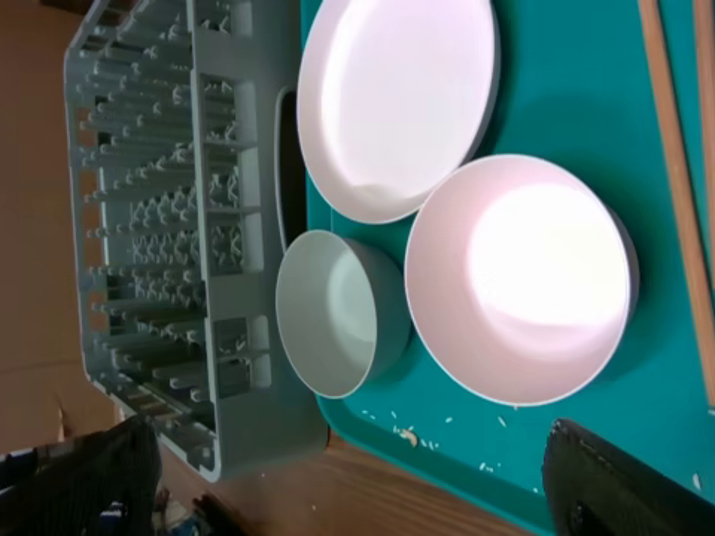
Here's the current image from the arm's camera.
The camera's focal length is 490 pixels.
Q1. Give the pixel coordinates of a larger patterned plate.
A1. I don't see the larger patterned plate anywhere in the frame.

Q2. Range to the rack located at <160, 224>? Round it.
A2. ~0.63 m

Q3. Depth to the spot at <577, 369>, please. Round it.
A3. ~0.23 m

